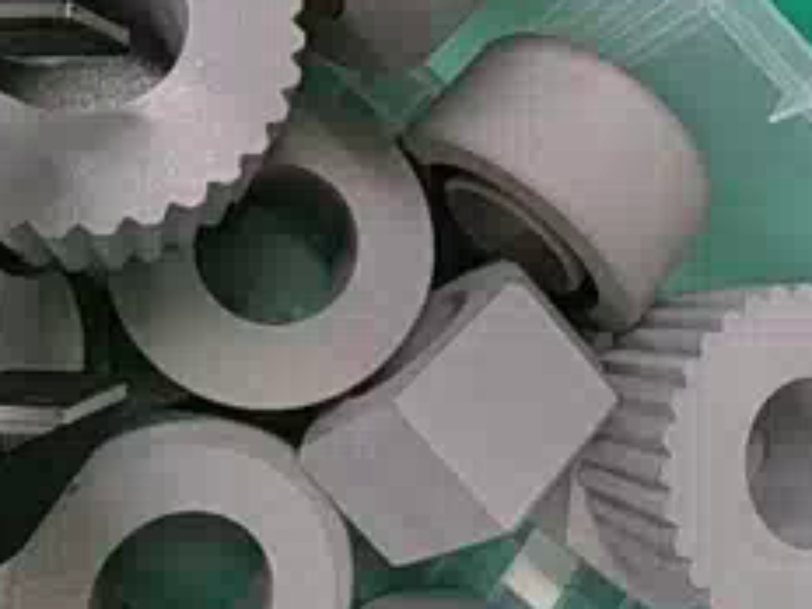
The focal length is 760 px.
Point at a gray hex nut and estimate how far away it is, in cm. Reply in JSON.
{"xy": [435, 456], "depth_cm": 20.0}
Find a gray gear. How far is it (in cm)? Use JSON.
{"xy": [85, 159], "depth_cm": 16.1}
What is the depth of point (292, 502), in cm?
22.1
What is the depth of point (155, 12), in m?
0.199
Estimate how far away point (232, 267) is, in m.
0.281
